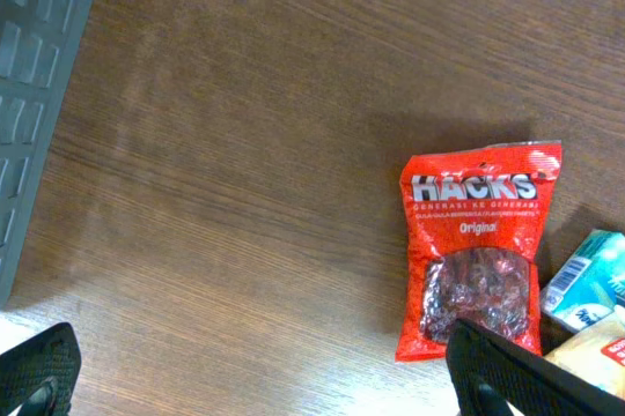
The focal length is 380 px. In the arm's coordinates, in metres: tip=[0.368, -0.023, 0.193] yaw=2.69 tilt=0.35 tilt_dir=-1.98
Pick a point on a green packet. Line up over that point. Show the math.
Green packet: at (593, 281)
Spot straight below the gripper: (268, 223)
Error right in the image: about 0.237 m
Error up in the image: about -0.038 m
Image right, in the arm's axes = (cos(yaw), sin(yaw)) = (cos(2.69), sin(2.69)) = (-0.900, 0.436)
Image up, in the arm's axes = (-sin(yaw), cos(yaw)) = (-0.436, -0.900)
Move = error right * image right + error up * image up = 0.237 * (-0.900, 0.436) + (-0.038) * (-0.436, -0.900) = (-0.197, 0.138) m
Goal = tip + move = (0.368, -0.023) + (-0.197, 0.138) = (0.171, 0.115) m
Length of the move = sqrt((-0.197)^2 + 0.138^2) = 0.241 m
Already lined up (within 0.02 m)? 0.241 >= 0.02, so no
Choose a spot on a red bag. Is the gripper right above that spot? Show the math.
Red bag: at (477, 192)
Spot straight below the gripper: (268, 223)
Error right in the image: about 0.147 m
Error up in the image: about 0.027 m
Image right, in the arm's axes = (cos(yaw), sin(yaw)) = (cos(2.69), sin(2.69)) = (-0.900, 0.436)
Image up, in the arm's axes = (-sin(yaw), cos(yaw)) = (-0.436, -0.900)
Move = error right * image right + error up * image up = 0.147 * (-0.900, 0.436) + 0.027 * (-0.436, -0.900) = (-0.144, 0.040) m
Goal = tip + move = (0.368, -0.023) + (-0.144, 0.040) = (0.224, 0.017) m
Length of the move = sqrt((-0.144)^2 + 0.040^2) = 0.149 m
Lined up (within 0.02 m)? 0.149 >= 0.02, so no
